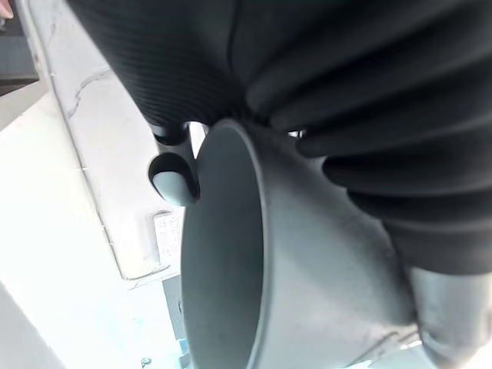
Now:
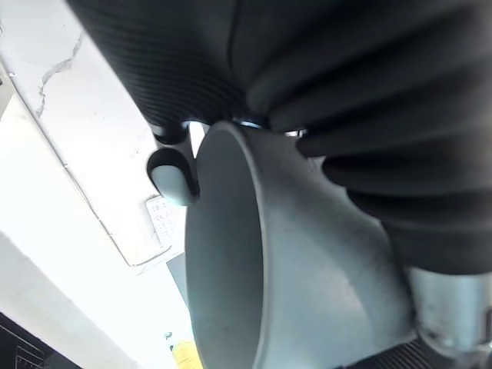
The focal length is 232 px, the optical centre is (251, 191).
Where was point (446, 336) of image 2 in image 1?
moved
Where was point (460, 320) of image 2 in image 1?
moved
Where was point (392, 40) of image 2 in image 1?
on the gripper
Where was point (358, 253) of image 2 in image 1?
moved
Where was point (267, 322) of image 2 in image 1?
moved
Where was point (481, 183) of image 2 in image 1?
on the gripper
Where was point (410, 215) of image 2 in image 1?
on the gripper
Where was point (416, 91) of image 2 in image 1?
on the gripper
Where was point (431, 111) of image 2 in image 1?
on the gripper
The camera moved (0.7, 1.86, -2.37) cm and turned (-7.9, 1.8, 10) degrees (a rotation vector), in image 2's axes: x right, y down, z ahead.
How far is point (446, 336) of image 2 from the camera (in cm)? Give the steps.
Match in image 1: it moved, so can't triangulate
Depth by eye ≈ 7.3 cm
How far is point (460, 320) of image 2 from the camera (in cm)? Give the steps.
Match in image 1: it moved, so can't triangulate
Depth by eye ≈ 7.0 cm
